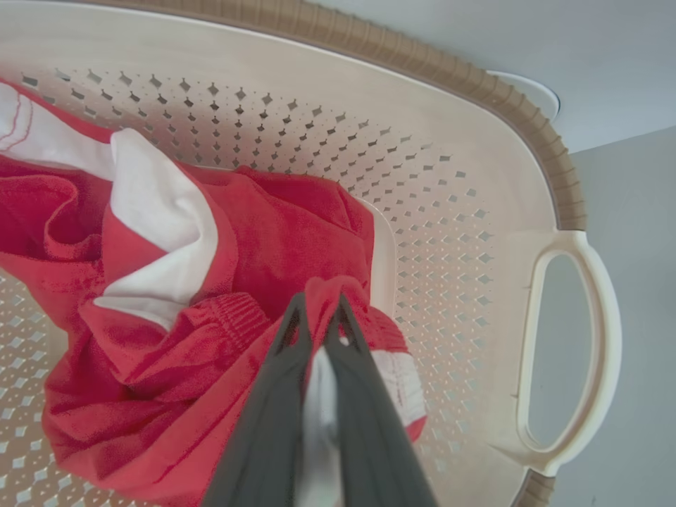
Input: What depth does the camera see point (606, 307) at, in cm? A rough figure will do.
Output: 12 centimetres.
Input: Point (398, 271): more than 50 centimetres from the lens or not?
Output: no
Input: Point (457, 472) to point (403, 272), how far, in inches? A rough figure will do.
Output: Just about 4 inches.
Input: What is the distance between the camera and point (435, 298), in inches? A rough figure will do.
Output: Looks like 8 inches.
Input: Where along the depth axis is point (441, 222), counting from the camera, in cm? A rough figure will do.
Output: 20 centimetres from the camera.
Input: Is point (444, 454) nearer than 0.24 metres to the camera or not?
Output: yes
